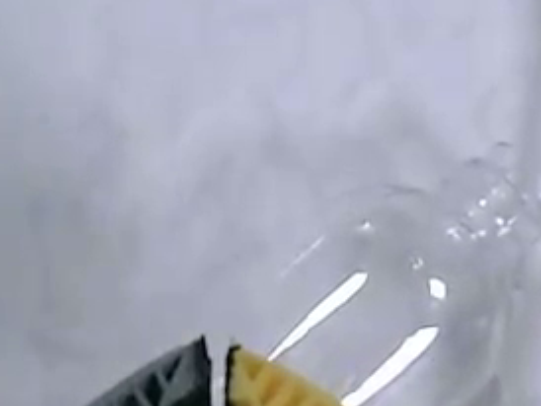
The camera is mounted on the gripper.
depth from camera for the spot at pixel [407, 383]
In mm, please. Roughly is fine. Answer: 176 mm
If I drew a straight line from the spot at pixel [490, 133] to the spot at pixel [324, 261], how long would it be in mm? Roughly is fine. Answer: 44 mm
Work out how far the spot at pixel [441, 60] is from the spot at pixel [407, 383]. In mm, please. Roughly is fine. Answer: 69 mm
distance from camera to the spot at pixel [255, 339] in mm? Roughly is fine. Answer: 180 mm
the depth at the spot at pixel [490, 133] in mm? Roughly is fine. Answer: 186 mm
